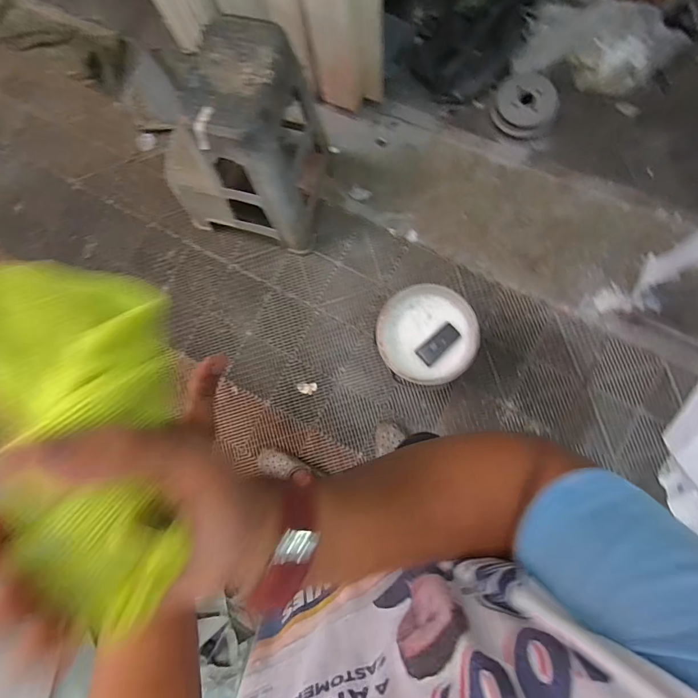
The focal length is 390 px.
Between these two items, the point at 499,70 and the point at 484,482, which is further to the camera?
the point at 499,70

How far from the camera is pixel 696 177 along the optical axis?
139.9 centimetres

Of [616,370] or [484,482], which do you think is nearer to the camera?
[484,482]

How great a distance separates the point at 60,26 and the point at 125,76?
1.912ft

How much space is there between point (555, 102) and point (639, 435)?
1208 millimetres

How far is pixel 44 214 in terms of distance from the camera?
1686mm

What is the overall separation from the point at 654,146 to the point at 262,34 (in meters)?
1.40

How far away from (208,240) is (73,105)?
84.0 centimetres

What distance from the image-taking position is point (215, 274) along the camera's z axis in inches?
60.73

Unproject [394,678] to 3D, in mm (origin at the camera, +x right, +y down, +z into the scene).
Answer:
(27, 193, 226)

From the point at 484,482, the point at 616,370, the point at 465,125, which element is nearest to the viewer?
the point at 484,482

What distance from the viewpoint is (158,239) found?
1.58 meters

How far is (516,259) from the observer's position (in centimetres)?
145.1

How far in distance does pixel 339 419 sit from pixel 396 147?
3.565 feet

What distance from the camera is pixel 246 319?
153.0 cm

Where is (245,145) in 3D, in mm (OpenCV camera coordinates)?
(-268, -527, 1000)

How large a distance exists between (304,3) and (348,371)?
1205 millimetres

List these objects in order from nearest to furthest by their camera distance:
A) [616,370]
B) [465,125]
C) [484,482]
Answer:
[484,482] → [616,370] → [465,125]

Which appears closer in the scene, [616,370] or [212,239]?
[616,370]

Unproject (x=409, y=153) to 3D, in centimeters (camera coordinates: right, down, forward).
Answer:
(24.0, -77.3, 152.2)

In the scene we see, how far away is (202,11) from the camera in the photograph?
132.2cm

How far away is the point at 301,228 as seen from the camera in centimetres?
140.4

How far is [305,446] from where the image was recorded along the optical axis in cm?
144.4
